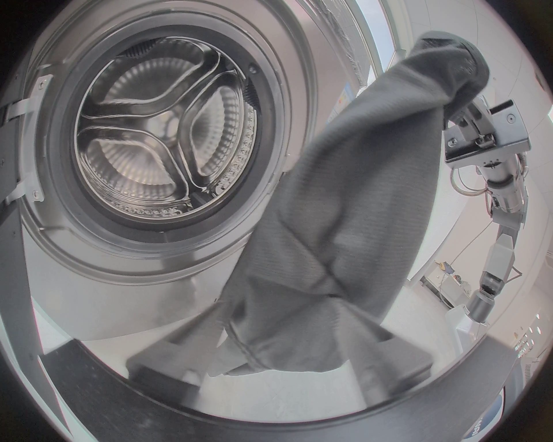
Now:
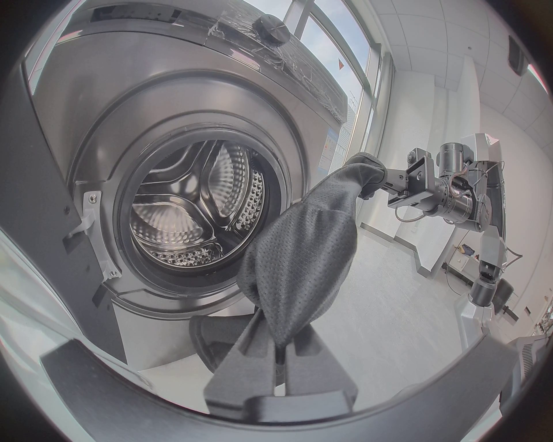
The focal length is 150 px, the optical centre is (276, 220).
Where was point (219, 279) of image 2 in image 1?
[175, 239]
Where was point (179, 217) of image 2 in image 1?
[151, 165]
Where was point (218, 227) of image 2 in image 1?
[194, 186]
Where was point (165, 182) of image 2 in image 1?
[141, 117]
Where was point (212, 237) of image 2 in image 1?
[186, 198]
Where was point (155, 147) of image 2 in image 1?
moved
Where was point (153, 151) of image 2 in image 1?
moved
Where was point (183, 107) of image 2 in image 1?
out of view
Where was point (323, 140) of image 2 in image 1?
[337, 91]
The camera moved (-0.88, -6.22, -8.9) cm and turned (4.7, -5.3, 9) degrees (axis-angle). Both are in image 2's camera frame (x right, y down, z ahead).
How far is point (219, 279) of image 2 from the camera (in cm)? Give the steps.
Same point in image 1: (175, 239)
Lens distortion: too large to triangulate
Depth ≈ 32.1 cm
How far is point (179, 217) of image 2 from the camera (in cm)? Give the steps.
Same point in image 1: (151, 165)
Lens distortion: too large to triangulate
Depth ≈ 46.3 cm
